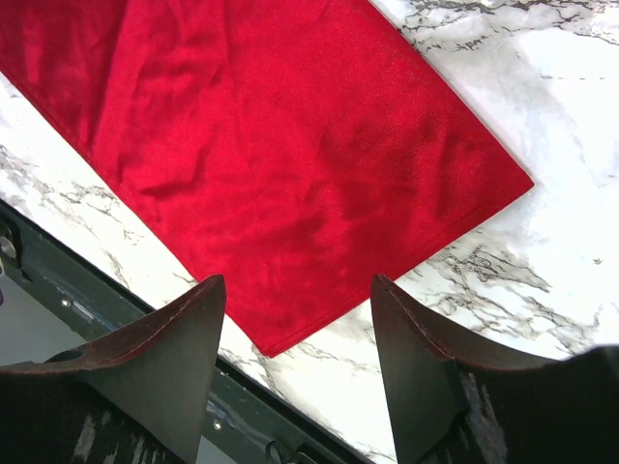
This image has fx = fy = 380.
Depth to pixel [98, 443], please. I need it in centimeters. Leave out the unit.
6.4
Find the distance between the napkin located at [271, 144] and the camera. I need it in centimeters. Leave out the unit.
22.6
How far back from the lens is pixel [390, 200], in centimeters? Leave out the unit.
20.3
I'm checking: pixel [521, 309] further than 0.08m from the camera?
yes
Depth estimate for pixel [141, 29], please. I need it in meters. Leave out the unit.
0.238
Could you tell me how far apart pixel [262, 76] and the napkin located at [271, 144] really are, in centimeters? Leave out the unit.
3.8
